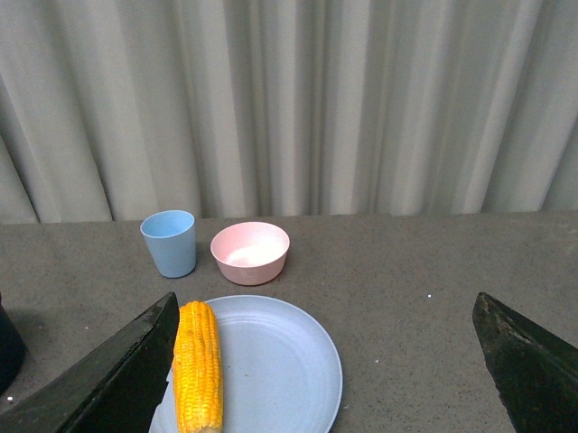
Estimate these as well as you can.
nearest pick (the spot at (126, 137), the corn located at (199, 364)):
corn located at (199, 364)
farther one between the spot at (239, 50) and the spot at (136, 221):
spot at (136, 221)
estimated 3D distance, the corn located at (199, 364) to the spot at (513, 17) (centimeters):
64.9
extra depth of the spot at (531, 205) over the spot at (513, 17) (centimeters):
17.1
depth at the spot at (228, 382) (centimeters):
38.4
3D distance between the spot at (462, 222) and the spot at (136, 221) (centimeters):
62.7
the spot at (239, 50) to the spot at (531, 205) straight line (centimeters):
62.7
